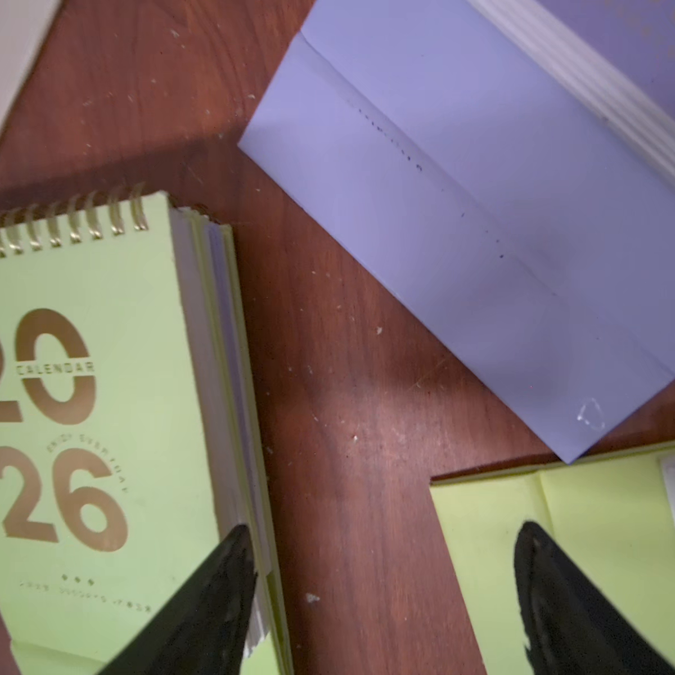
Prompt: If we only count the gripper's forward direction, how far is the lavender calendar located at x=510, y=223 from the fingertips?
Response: 2.2 in

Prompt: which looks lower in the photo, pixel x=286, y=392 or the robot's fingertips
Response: The robot's fingertips

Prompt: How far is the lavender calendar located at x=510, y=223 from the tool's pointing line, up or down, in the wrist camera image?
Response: Up 2.5 in

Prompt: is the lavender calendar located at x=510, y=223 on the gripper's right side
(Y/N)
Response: Y

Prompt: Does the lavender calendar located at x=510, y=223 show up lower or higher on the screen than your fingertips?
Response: Higher

